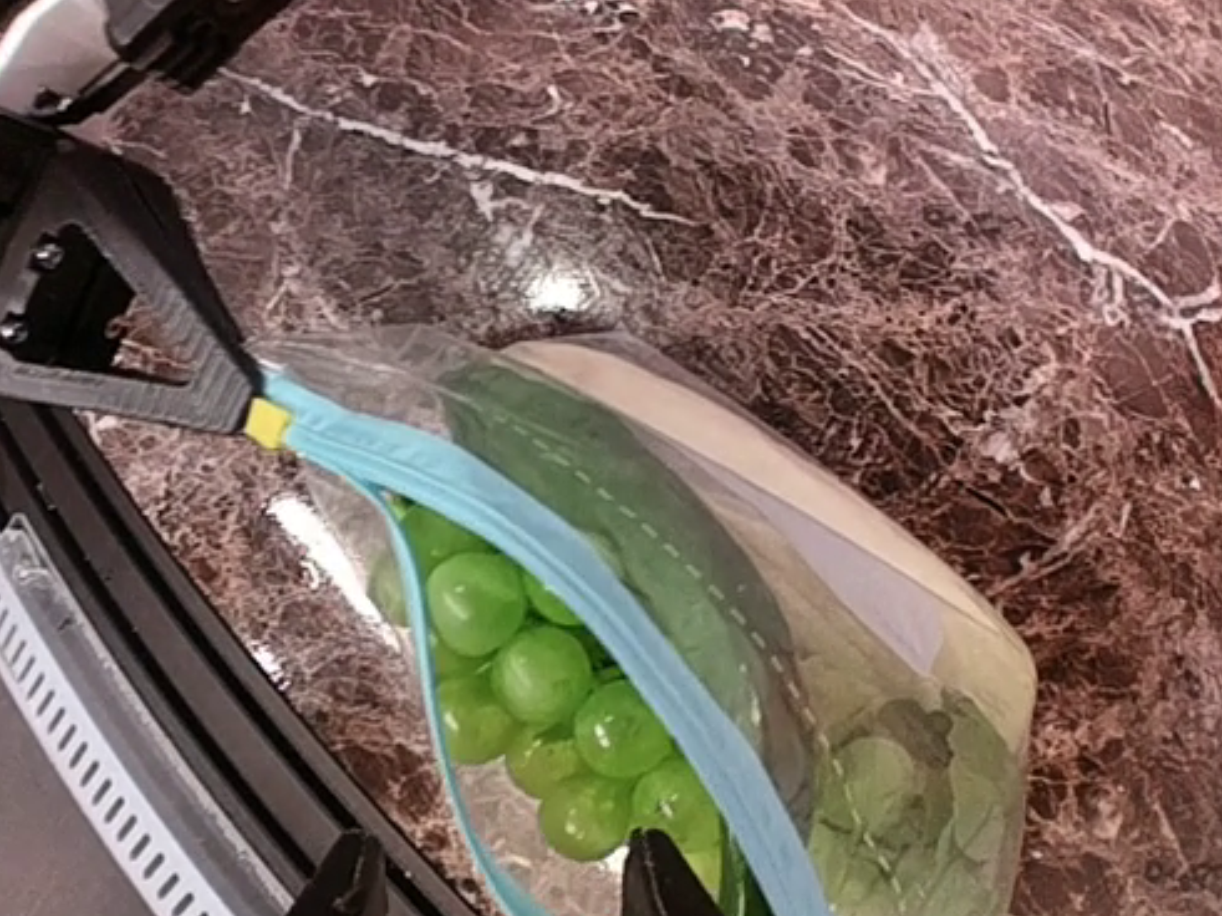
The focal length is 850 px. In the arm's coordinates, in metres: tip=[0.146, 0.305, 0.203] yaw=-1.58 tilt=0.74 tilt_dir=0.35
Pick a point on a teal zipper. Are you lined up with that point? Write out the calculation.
Teal zipper: at (379, 454)
Going straight down, the gripper lands at: (684, 721)
Offset right in the image ≈ -0.039 m
Offset up in the image ≈ 0.063 m
Image right, in the arm's axes = (cos(yaw), sin(yaw)) = (cos(-1.58), sin(-1.58)) = (-0.009, -1.000)
Image up, in the arm's axes = (-sin(yaw), cos(yaw)) = (1.000, -0.009)
Move = offset right * image right + offset up * image up = -0.039 * (-0.009, -1.000) + 0.063 * (1.000, -0.009) = (0.063, 0.038) m
Goal = tip + move = (0.146, 0.305) + (0.063, 0.038) = (0.209, 0.343) m
Length of the move = sqrt(0.063^2 + 0.038^2) = 0.074 m
Lined up (within 0.02 m)? 0.074 >= 0.02, so no
